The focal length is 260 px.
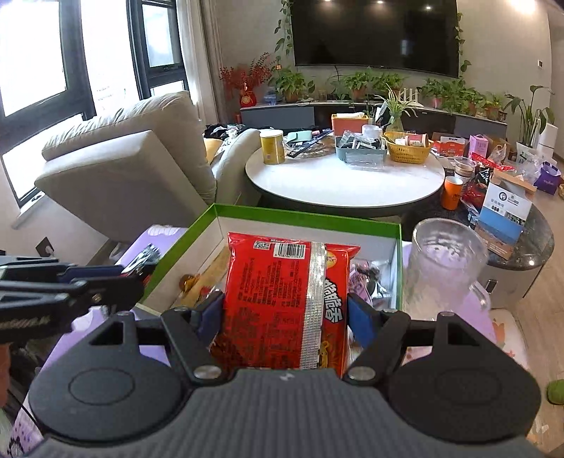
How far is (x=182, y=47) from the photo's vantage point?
5.316ft

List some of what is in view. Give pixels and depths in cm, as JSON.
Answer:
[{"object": "red noodle-snack bag", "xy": [282, 299], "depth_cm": 11.7}, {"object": "amber wrapped sweet", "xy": [190, 282], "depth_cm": 31.7}]

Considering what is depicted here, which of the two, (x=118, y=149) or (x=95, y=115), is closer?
(x=118, y=149)

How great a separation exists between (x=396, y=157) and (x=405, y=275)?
72.3cm

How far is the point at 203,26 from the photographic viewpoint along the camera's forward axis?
65.40 inches

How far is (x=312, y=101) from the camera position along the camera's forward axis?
81.45 inches

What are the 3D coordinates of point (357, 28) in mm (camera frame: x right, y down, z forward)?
(628, -1756, 1656)

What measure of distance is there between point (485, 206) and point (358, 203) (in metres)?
0.358

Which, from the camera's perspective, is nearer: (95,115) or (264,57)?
(95,115)

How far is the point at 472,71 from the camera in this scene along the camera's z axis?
161.3cm

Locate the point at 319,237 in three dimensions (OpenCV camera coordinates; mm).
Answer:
(47, 5, 352)

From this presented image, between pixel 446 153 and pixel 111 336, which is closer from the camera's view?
pixel 111 336

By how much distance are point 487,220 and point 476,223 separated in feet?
0.300

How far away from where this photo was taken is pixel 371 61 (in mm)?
1835

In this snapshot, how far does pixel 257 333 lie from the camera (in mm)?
111

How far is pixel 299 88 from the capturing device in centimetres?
201.1

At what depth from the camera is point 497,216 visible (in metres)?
0.509

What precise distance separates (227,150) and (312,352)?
33.83 inches
